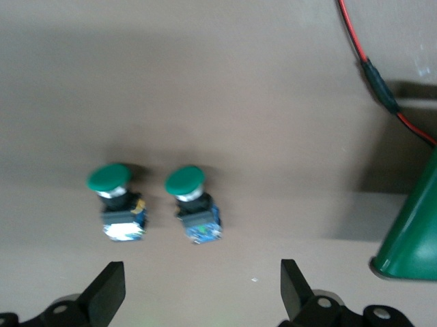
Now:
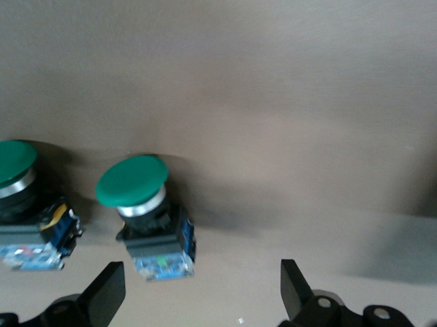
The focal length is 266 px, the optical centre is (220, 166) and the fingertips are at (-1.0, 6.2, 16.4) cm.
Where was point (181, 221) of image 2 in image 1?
[211, 204]
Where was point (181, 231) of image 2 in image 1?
[212, 210]
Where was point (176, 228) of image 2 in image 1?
[209, 207]
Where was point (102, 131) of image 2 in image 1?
[165, 155]
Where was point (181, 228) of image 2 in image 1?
[211, 208]
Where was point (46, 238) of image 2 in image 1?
[134, 219]
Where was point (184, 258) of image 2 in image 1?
[214, 226]
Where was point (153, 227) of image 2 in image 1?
[196, 207]
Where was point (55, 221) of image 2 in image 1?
[138, 209]
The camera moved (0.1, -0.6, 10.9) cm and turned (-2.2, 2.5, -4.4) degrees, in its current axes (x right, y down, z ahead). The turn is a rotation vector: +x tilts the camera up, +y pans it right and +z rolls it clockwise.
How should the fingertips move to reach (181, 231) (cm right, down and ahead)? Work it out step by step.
Match in image 1: (212, 210)
Lens distortion: small
Corrected for the turn = (212, 210) rotated by (2.2, -2.5, 4.4) degrees = (197, 198)
Disparity in y = 198 - 231 = -33 px
Pixels from centre = 198 - 166 = 32 px
Depth = (focal length * move down - pixels from centre * move ahead) / disparity = (266 * (-0.6) - 32 * 10.9) / (-33) = (-159.6 - 348.8) / (-33) = -508.4 / (-33) = 15.4 cm
Right of the camera = (x - centre x) * depth / focal length = (181 - 220) * 15.4 / 266 = -2.3 cm
Down from the camera = (y - centre y) * depth / focal length = (231 - 166) * 15.4 / 266 = 3.8 cm
Offset = (right, down, depth) - fingertips = (-2.3, 3.8, 15.4) - (-1.0, 6.2, 16.4) = (-1.3, -2.4, -1.0) cm
Between the fingers? no
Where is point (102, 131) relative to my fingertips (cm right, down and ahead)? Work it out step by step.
Match in image 1: (165, 155)
Lens distortion: small
Corrected for the turn = (165, 155) rotated by (2.2, -2.5, 4.4) degrees = (154, 140)
Disparity in x = 154 - 102 = 52 px
Pixels from centre = 154 - 220 = -66 px
Depth = (focal length * move right - pixels from centre * move ahead) / disparity = (266 * 0.1 - (-66) * 10.9) / 52 = (26.6 - (-719.4)) / 52 = 746 / 52 = 14.3 cm
Right of the camera = (x - centre x) * depth / focal length = (102 - 220) * 14.3 / 266 = -6.3 cm
Down from the camera = (y - centre y) * depth / focal length = (131 - 166) * 14.3 / 266 = -1.9 cm
Offset = (right, down, depth) - fingertips = (-6.3, -1.9, 14.3) - (-1.0, 6.2, 16.4) = (-5.3, -8.1, -2.1) cm
Between the fingers? no
